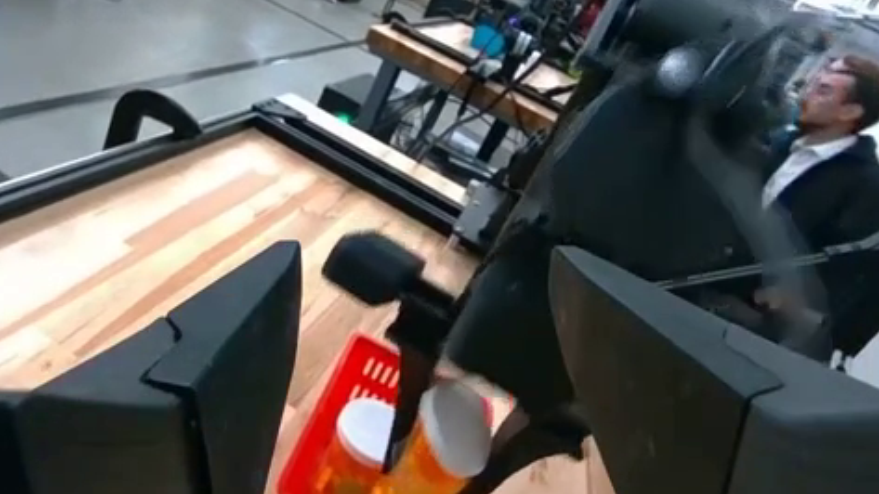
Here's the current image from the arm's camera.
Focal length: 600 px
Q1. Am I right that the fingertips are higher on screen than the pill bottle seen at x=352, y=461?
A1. Yes

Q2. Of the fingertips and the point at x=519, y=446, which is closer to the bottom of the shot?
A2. The point at x=519, y=446

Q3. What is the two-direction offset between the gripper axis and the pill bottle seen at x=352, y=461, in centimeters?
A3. 2.6 cm to the left and 20.9 cm down

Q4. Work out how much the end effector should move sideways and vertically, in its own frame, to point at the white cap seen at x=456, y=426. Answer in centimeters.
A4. 2.7 cm to the right and 16.1 cm down

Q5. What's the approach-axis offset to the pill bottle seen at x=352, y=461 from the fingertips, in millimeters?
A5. 162 mm

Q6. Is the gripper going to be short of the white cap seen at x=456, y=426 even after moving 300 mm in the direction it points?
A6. No

